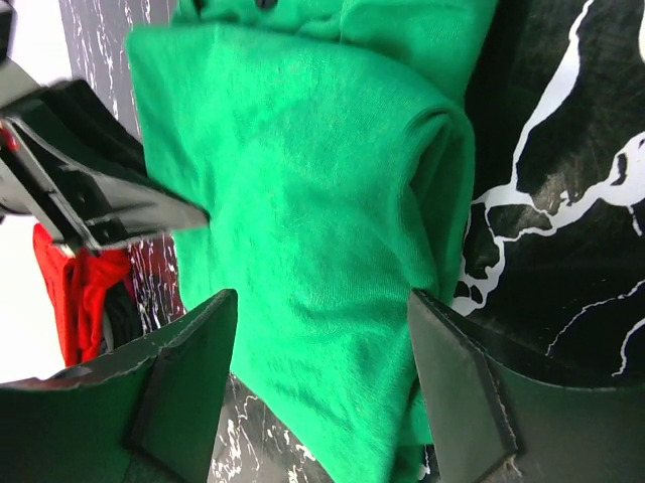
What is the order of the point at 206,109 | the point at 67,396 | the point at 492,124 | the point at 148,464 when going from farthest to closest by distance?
the point at 206,109, the point at 492,124, the point at 148,464, the point at 67,396

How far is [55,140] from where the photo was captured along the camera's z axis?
22.9 centimetres

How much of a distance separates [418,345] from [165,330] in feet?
0.261

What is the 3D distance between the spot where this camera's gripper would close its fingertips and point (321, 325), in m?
0.025

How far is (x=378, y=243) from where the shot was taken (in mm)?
142

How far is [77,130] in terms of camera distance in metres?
0.251

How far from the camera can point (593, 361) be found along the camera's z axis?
0.369ft

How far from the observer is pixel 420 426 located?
0.530 ft

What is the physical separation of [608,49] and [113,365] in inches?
5.23

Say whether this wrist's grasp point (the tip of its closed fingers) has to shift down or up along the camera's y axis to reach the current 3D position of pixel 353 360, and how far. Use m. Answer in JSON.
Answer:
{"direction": "down", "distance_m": 0.028}

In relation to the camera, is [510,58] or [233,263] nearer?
[510,58]

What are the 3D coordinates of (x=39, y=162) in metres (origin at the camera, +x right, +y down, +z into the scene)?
(-0.169, -0.049, 0.230)

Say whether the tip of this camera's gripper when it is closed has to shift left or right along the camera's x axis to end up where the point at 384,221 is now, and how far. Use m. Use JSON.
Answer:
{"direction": "right", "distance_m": 0.021}

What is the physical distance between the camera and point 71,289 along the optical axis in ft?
1.848

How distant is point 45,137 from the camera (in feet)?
0.738

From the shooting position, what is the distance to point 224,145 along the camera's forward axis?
0.685 ft

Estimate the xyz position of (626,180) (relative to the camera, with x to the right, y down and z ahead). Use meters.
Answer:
(0.074, -0.016, 0.097)

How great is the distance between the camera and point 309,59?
144mm

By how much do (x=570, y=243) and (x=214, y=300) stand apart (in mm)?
110

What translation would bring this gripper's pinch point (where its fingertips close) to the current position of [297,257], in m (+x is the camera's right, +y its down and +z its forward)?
(-0.011, -0.014, 0.021)

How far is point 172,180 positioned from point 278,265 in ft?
0.387

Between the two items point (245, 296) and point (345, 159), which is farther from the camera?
point (245, 296)

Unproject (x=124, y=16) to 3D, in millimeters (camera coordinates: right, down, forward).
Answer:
(-188, -213, 363)

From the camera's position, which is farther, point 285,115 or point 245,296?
point 245,296

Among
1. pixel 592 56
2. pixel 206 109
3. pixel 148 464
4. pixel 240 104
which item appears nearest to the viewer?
pixel 148 464

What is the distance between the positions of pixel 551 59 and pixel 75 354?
0.705 m

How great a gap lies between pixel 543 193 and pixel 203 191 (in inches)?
7.71
